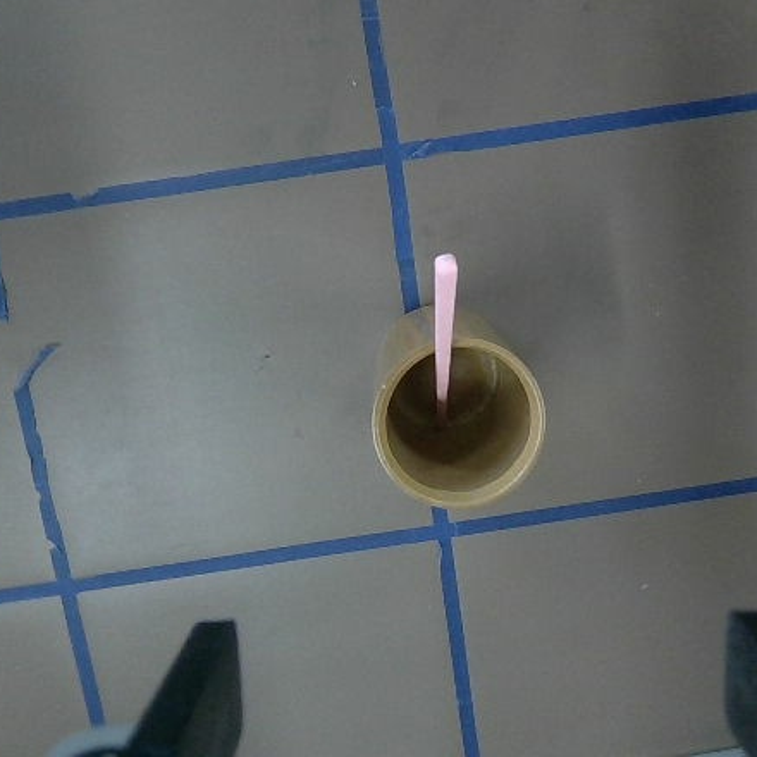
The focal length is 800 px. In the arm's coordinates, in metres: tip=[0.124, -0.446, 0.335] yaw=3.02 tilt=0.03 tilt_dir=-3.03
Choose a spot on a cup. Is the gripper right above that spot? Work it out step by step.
Cup: at (461, 463)
Spot straight below the gripper: (422, 384)
Offset right in the image ≈ 0.018 m
Offset up in the image ≈ -0.033 m
Image right, in the arm's axes = (cos(yaw), sin(yaw)) = (cos(3.02), sin(3.02)) = (-0.993, 0.121)
Image up, in the arm's axes = (-sin(yaw), cos(yaw)) = (-0.121, -0.993)
Move = offset right × image right + offset up × image up = 0.018 × (-0.993, 0.121) + (-0.033) × (-0.121, -0.993) = (-0.014, 0.035) m
Goal = tip + move = (0.124, -0.446) + (-0.014, 0.035) = (0.110, -0.411) m
Length of the move = √((-0.014)² + 0.035²) = 0.038 m
Lined up (within 0.02 m)? 0.038 ≥ 0.02, so no
